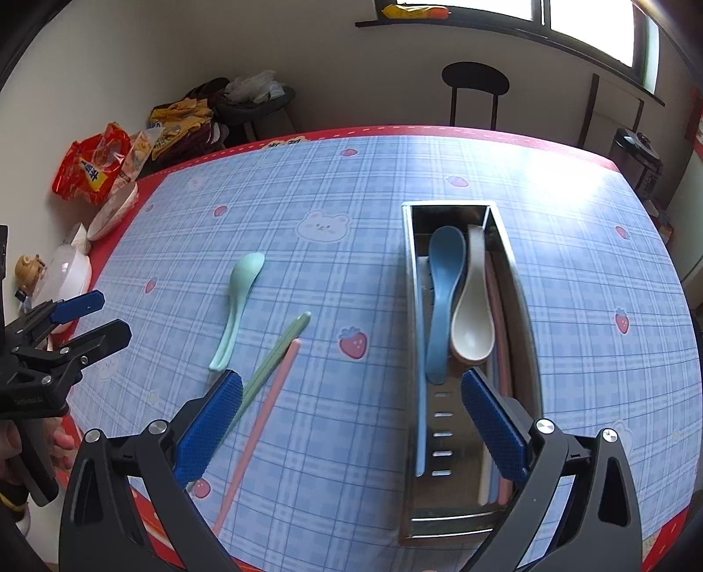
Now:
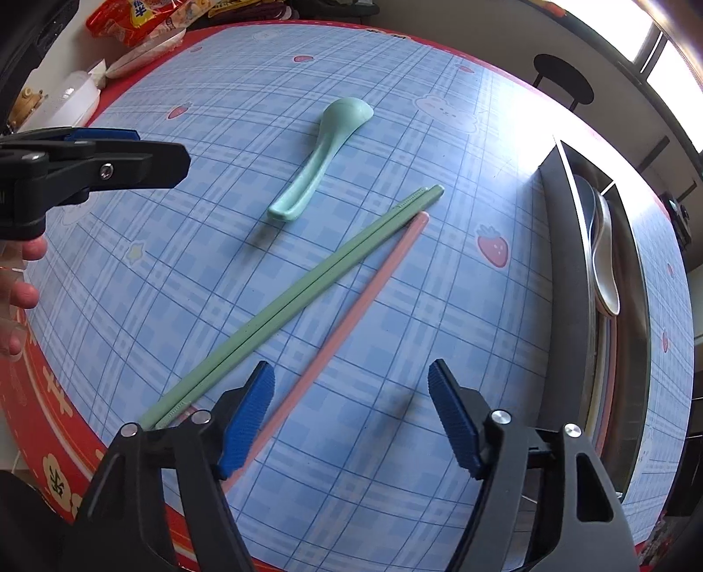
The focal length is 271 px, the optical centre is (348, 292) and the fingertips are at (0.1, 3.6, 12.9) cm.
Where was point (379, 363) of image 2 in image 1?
[282, 441]
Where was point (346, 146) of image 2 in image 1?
[249, 300]
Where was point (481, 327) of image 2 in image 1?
[345, 407]
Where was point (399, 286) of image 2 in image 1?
[286, 393]
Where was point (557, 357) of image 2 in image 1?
[412, 414]
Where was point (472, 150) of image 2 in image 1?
[340, 258]
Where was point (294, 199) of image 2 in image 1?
[221, 356]
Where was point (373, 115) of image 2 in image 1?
[264, 263]
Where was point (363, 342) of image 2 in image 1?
[272, 430]
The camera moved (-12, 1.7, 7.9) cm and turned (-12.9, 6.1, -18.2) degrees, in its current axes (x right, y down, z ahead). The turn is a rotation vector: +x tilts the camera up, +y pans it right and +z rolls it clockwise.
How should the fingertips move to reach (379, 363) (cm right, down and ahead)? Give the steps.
Match in image 1: (282, 441)
Lens distortion: too large to triangulate
Estimated depth ≈ 13.0 cm
Right of the camera = (x - centre x) · depth / focal length = (379 - 348) · 13.0 / 271 = 1.5 cm
Down from the camera = (y - centre y) · depth / focal length = (363 - 292) · 13.0 / 271 = 3.4 cm
From the fingertips = (right, down, depth) - fingertips = (1.5, 3.4, 13.0) - (0.1, 3.6, 12.9) = (1.4, -0.2, 0.1) cm
Would closing now pinch that exact spot? yes
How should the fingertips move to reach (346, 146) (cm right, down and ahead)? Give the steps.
Match in image 1: (249, 300)
Lens distortion: significant, but it mostly cancels in the depth
Without the rotation = (249, 300) rotated by (12.9, -6.1, 18.2) degrees = (224, 199)
Shift in x = 224 - 346 = -122 px
Pixels from centre = 224 - 348 = -124 px
Depth = (focal length · move right - pixels from centre · move ahead) / shift = (271 · (-12) - (-124) · 7.9) / (-122) = (-3252 - (-979.6)) / (-122) = -2272.4 / (-122) = 18.6 cm
Right of the camera ≈ -0.2 cm
Down from the camera ≈ -11.2 cm
From the fingertips = (right, down, depth) - fingertips = (-0.2, -11.2, 18.6) - (0.1, 3.6, 12.9) = (-0.3, -14.8, 5.7) cm
Would closing now pinch that exact spot? no
